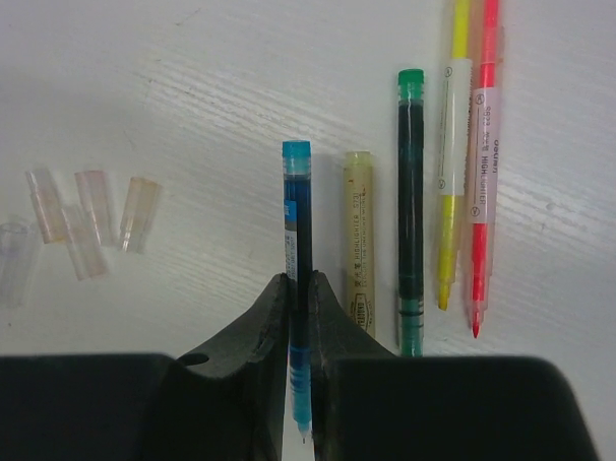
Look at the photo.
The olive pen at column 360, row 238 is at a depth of 0.153 m.
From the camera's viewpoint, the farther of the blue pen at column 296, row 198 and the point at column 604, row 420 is the point at column 604, row 420.
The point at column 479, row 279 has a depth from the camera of 0.148 m.
